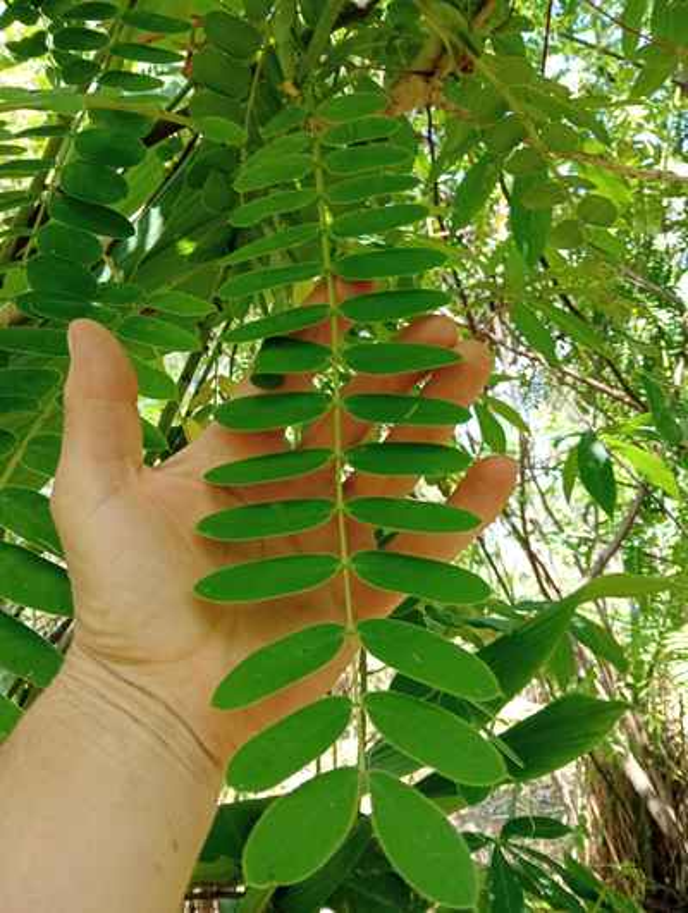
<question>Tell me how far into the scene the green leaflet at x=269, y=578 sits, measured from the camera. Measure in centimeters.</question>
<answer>It's 50.6 centimeters away.</answer>
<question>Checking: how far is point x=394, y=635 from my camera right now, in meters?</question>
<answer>It's about 0.480 meters away.</answer>
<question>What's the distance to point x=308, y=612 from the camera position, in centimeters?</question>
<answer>Its depth is about 56.6 centimeters.</answer>
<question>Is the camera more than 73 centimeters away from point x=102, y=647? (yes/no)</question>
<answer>No.</answer>
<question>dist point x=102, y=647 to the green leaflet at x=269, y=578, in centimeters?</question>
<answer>Approximately 8.6 centimeters.</answer>
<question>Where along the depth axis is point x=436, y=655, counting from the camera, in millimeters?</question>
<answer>Looks like 472 millimeters.</answer>
